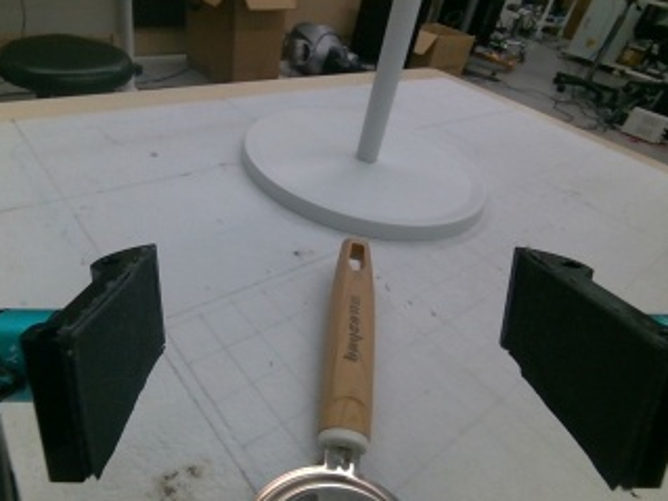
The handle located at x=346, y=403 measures 2 centimetres across.
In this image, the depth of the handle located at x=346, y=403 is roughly 19 centimetres.
